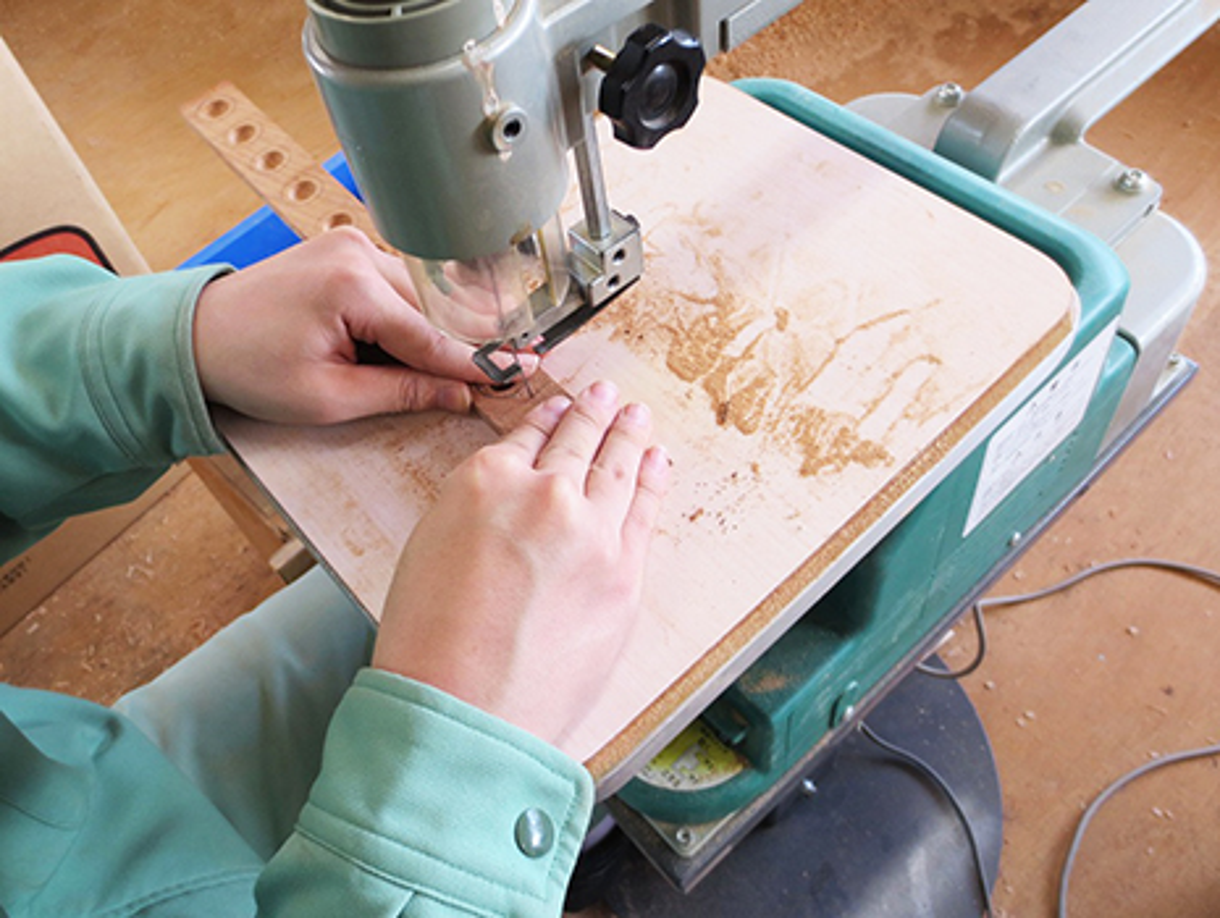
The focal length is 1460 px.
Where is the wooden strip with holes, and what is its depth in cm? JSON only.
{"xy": [318, 208], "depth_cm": 90.8}
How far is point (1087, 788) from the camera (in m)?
1.246
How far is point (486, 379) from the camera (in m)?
0.779
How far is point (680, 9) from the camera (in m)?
0.679
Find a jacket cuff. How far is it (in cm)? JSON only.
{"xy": [150, 365], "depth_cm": 77.6}
